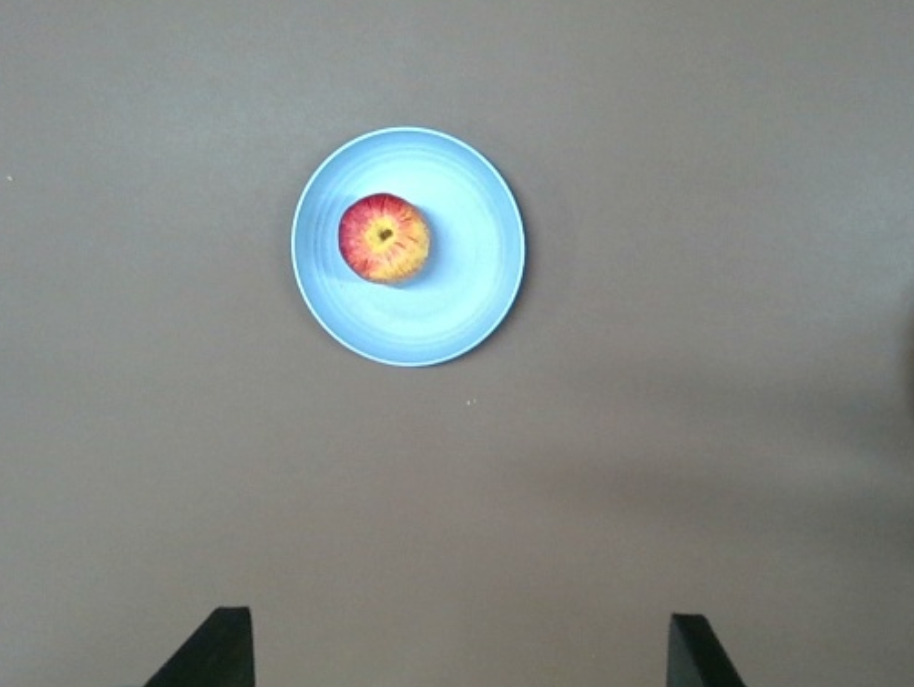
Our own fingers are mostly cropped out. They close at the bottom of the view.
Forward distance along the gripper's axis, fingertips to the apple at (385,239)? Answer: 41.2 centimeters.
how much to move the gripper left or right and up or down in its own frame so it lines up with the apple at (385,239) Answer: 8.7 centimeters left; 14.5 centimeters up.
